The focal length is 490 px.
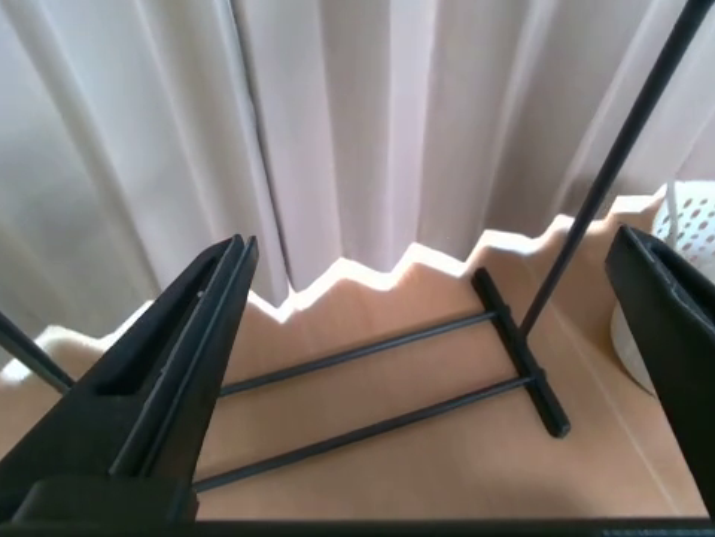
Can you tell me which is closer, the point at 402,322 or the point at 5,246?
the point at 5,246

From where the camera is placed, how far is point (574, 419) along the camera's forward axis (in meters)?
0.946

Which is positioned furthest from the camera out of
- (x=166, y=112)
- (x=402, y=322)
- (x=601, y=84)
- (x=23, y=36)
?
(x=402, y=322)

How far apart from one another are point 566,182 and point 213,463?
95.3 cm

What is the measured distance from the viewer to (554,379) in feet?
3.284

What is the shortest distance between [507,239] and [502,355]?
0.342m

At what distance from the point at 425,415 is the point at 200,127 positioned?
0.652m

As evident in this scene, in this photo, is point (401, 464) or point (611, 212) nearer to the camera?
point (401, 464)

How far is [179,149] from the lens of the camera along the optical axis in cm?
74.5

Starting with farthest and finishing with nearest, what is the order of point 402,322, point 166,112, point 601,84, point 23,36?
point 402,322, point 601,84, point 166,112, point 23,36

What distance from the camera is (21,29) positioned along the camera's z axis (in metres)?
0.561

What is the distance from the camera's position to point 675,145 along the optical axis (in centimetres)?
111.6

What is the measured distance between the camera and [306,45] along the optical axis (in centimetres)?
67.7

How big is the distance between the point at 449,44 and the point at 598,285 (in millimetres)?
712

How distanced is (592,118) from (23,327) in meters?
1.167

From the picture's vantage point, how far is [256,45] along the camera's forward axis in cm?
62.2

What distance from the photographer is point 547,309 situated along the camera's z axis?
1111 millimetres

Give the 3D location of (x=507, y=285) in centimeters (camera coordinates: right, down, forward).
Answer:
(36.0, 4.1, 115.0)

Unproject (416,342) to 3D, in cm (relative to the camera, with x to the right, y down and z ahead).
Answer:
(13.0, 16.1, 106.3)

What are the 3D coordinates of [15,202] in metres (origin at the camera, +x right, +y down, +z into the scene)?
(-0.495, -0.097, 0.743)

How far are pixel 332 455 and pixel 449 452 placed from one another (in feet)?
0.724

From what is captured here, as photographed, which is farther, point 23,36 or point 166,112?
point 166,112

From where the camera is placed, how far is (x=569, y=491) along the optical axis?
2.847ft
